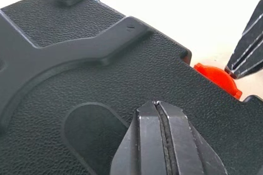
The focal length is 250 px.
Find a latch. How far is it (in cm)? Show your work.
Location: (214, 75)
Edges: (198, 62), (241, 92)
Span in pixels = √((241 − 198)² + (92 − 62)²) = 52 px
Actual span ≈ 2.7 cm
Distance = focal length × actual span ÷ span in pixels = 250 × 2.7 ÷ 52 = 13.0 cm
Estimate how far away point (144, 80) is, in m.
0.119
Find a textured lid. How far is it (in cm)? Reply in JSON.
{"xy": [29, 109], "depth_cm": 10.5}
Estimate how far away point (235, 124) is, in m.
0.109
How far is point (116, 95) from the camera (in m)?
0.113
